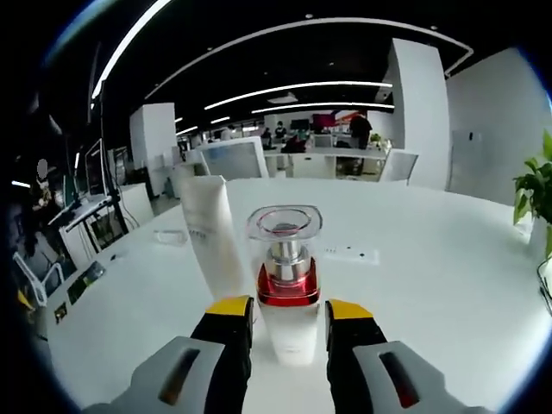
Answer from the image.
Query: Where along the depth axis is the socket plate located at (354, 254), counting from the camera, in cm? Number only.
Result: 31.9
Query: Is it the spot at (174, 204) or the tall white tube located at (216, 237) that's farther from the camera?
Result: spot at (174, 204)
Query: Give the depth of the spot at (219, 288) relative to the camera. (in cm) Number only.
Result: 14.0
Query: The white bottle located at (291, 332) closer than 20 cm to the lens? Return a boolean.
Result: true
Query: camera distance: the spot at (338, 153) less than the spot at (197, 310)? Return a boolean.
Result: false
